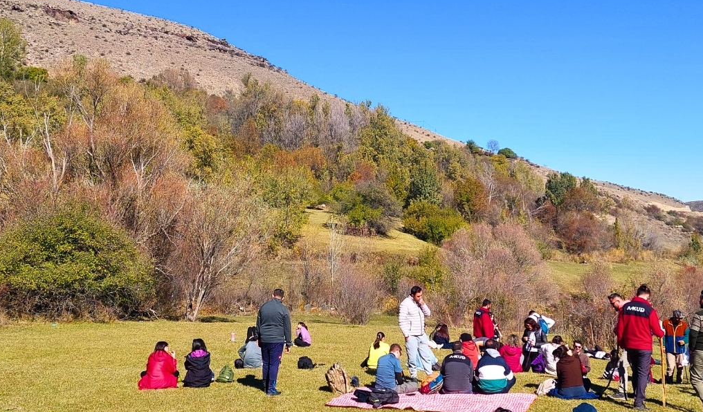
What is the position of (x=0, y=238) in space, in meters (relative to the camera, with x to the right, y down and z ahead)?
(-13.97, 1.32, 23.43)

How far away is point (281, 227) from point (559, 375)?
4016 centimetres

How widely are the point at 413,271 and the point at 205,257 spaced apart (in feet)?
62.5

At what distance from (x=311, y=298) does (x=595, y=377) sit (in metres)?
25.8

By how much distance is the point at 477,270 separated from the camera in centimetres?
3516

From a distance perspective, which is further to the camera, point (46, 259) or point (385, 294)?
point (385, 294)

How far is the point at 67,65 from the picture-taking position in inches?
1473

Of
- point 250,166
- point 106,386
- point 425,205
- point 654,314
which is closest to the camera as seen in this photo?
point 654,314

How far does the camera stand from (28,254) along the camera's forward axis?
23.0 meters

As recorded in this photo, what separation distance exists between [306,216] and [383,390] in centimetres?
4702

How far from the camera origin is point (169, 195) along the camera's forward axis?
98.5 ft

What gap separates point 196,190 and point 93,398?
20.5 metres

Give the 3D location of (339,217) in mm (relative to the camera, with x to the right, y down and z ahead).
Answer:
(-1331, 1279, 64096)

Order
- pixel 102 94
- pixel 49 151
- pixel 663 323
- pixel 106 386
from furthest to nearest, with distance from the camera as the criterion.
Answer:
pixel 102 94
pixel 49 151
pixel 663 323
pixel 106 386

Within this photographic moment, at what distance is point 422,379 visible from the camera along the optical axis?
13.3m

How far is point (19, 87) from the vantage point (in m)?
68.2

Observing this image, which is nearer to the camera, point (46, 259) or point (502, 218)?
point (46, 259)

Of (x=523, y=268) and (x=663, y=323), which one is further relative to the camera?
(x=523, y=268)

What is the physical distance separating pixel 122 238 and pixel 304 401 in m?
17.3

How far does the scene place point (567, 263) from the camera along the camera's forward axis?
6892 centimetres

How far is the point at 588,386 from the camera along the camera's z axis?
1237 centimetres

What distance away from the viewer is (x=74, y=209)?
979 inches

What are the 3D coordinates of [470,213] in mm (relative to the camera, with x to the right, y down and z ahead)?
(14977, 1105, 77051)
